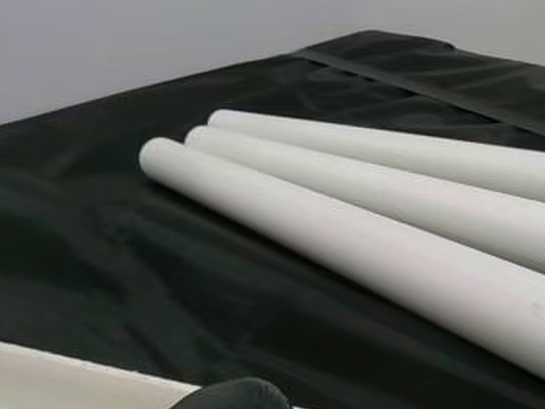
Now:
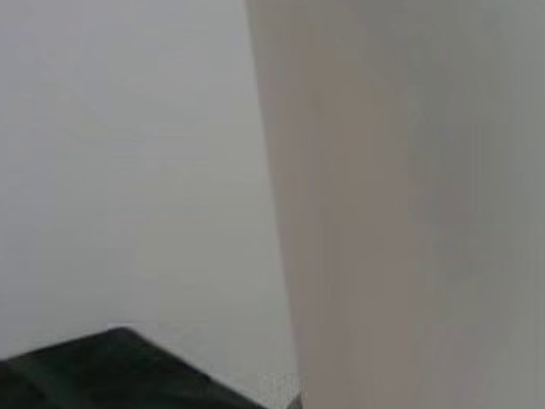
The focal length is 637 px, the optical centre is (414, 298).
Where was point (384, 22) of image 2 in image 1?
out of view
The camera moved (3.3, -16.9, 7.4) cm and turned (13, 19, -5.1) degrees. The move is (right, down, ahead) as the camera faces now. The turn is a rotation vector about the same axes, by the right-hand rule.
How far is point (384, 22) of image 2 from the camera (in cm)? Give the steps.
Same point in image 1: out of view, so can't triangulate
Depth by eye: about 5.1 cm
